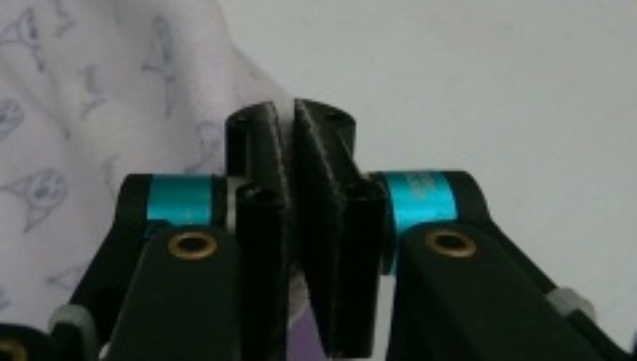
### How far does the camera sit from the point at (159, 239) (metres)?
0.071 m

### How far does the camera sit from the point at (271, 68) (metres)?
0.273 m

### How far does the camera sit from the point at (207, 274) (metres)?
0.066 m

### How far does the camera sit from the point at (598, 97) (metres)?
0.262 m

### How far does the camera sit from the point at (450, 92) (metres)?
0.264 m

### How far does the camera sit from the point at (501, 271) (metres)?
0.070 m

